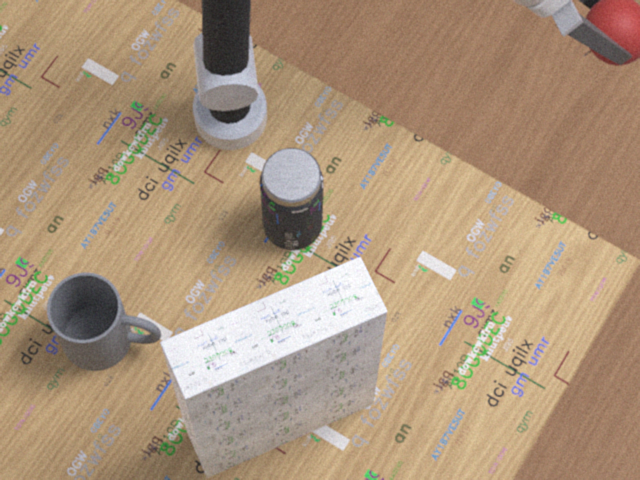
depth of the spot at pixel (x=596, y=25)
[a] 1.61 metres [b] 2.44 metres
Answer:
a
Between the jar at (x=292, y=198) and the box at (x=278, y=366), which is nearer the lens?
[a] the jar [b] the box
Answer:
b
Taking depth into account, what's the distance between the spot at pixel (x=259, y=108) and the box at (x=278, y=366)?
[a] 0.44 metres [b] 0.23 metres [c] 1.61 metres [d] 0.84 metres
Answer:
a
